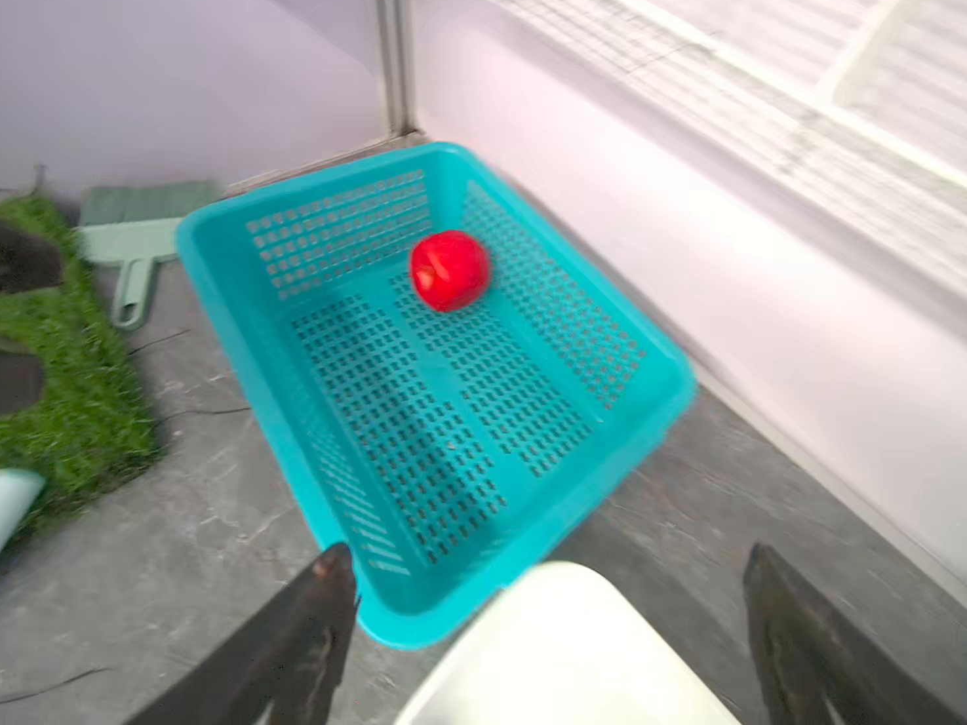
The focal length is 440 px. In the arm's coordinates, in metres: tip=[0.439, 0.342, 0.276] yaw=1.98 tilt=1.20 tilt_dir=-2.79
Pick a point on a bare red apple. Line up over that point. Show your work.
Bare red apple: pixel (450, 270)
Where the gripper would land: (485, 683)
Gap right in the image: about -0.066 m
Gap up in the image: about 0.285 m
Image right, in the arm's axes = (cos(yaw), sin(yaw)) = (cos(1.98), sin(1.98)) = (-0.398, 0.917)
Image up, in the arm's axes = (-sin(yaw), cos(yaw)) = (-0.917, -0.398)
Move = gap right * image right + gap up * image up = -0.066 * (-0.398, 0.917) + 0.285 * (-0.917, -0.398) = (-0.235, -0.174) m
Goal = tip + move = (0.439, 0.342) + (-0.235, -0.174) = (0.204, 0.168) m
Distance to move = sqrt((-0.235)^2 + (-0.174)^2) = 0.292 m
Lined up to begin with (within 0.02 m)? 0.292 >= 0.02, so no
